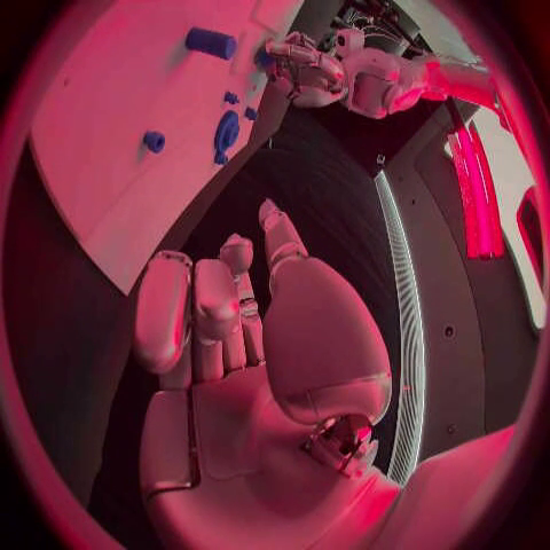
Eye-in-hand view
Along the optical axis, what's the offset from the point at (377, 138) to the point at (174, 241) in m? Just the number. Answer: -1.67
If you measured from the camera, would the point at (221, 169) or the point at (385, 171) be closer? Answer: point at (221, 169)
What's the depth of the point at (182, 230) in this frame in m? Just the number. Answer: 0.28
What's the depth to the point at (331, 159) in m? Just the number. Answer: 1.70
